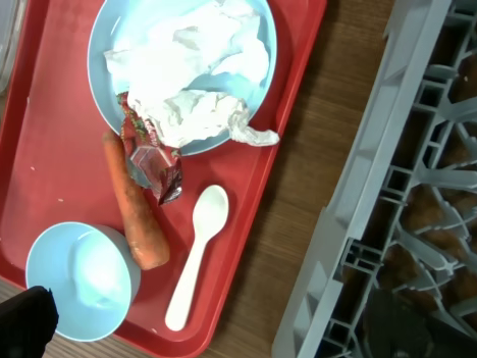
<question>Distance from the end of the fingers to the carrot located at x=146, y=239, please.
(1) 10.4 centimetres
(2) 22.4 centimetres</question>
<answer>2</answer>
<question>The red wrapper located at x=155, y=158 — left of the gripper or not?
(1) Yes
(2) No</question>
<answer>1</answer>
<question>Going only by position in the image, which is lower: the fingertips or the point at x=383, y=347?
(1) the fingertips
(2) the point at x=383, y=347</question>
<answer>2</answer>
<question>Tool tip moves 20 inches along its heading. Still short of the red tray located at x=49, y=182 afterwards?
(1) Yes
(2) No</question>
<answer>2</answer>
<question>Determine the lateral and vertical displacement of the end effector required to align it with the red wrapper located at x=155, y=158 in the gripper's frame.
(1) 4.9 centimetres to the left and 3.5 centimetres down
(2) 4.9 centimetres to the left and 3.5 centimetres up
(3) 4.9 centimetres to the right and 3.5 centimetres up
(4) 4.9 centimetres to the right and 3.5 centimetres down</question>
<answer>1</answer>
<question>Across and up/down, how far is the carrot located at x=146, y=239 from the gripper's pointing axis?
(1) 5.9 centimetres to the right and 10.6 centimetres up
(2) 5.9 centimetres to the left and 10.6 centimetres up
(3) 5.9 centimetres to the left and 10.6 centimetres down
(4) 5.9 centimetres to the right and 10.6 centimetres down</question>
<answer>3</answer>
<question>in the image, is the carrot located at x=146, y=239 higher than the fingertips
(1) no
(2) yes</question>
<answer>2</answer>
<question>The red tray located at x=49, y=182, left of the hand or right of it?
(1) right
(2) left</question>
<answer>2</answer>
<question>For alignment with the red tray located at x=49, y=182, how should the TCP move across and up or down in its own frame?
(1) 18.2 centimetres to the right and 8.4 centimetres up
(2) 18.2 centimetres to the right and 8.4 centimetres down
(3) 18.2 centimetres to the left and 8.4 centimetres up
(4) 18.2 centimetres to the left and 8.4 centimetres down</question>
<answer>4</answer>
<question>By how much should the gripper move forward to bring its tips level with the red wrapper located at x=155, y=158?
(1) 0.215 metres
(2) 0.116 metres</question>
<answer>1</answer>
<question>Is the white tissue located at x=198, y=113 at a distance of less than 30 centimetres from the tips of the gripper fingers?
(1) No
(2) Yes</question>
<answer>2</answer>
